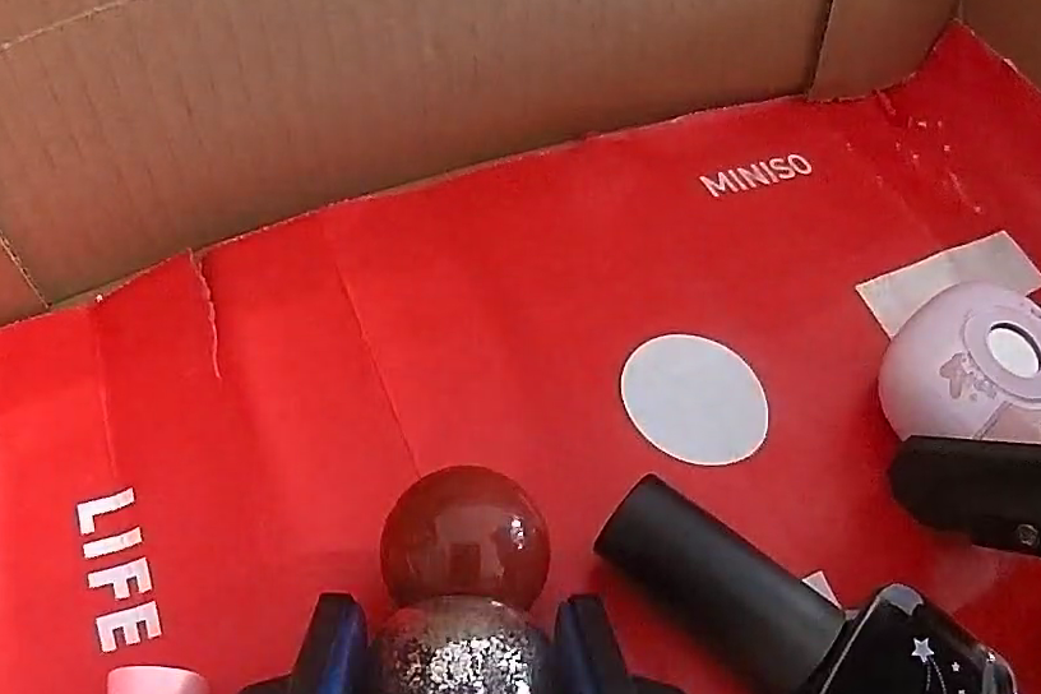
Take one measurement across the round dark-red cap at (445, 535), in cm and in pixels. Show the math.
Real size ~ 2.5 cm
Opposite edges: (382, 533), (547, 540)
Size in the image = sqrt((547 - 382)**2 + (540 - 533)**2) = 165 px
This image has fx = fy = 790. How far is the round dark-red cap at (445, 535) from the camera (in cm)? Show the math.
Distance = focal length * real size / size in the image = 790 * 2.5 / 165 = 12.0 cm
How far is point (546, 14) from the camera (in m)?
0.156
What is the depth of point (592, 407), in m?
0.151
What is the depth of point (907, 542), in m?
0.134
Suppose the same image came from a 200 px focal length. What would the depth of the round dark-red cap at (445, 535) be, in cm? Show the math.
Distance = focal length * real size / size in the image = 200 * 2.5 / 165 = 3.0 cm
